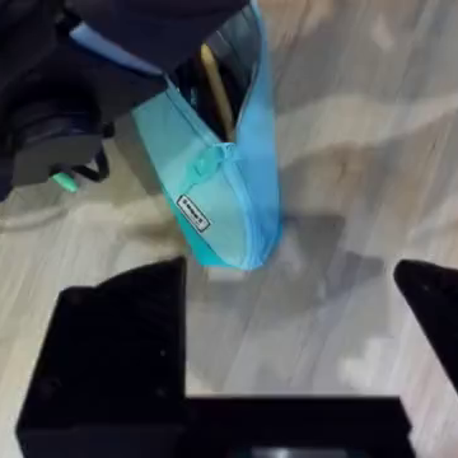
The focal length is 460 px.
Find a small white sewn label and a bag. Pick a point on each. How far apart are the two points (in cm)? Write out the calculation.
Small white sewn label: pixel (192, 214), depth ≈ 35.6 cm
Bag: pixel (218, 173), depth ≈ 31.6 cm
Gap across the image ≈ 3.1 cm
Depth gap = 35.6 − 31.6 = 4.0 cm
Straight-line distance = √(gap across the image² + depth gap²) = √(3.1² + 4.0²) = 5.1 cm
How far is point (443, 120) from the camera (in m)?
0.391
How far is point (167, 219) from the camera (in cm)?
40.5
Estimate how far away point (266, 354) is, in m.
0.387
